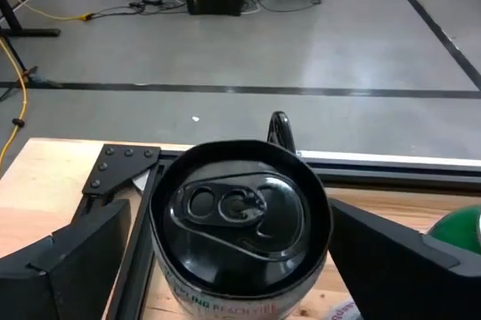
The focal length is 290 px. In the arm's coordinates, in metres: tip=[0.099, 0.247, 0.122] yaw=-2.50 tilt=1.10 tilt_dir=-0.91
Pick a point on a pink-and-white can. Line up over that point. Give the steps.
Pink-and-white can: pixel (240, 226)
Going straight down, the gripper lands at: (227, 212)
Gap right in the picture ~ 0.002 m
Gap up in the picture ~ -0.019 m
Picture right, in the arm's axes = (cos(yaw), sin(yaw)) = (cos(-2.50), sin(-2.50)) = (-0.801, -0.598)
Picture up, in the arm's axes = (-sin(yaw), cos(yaw)) = (0.598, -0.801)
Move = gap right * picture right + gap up * picture up = 0.002 * (-0.801, -0.598) + (-0.019) * (0.598, -0.801) = (-0.013, 0.014) m
Target = tip + move = (0.099, 0.247) + (-0.013, 0.014) = (0.086, 0.261) m
Distance to move = sqrt((-0.013)**2 + 0.014**2) = 0.019 m
Lined up to begin with (within 0.02 m)? 0.019 < 0.02, so yes
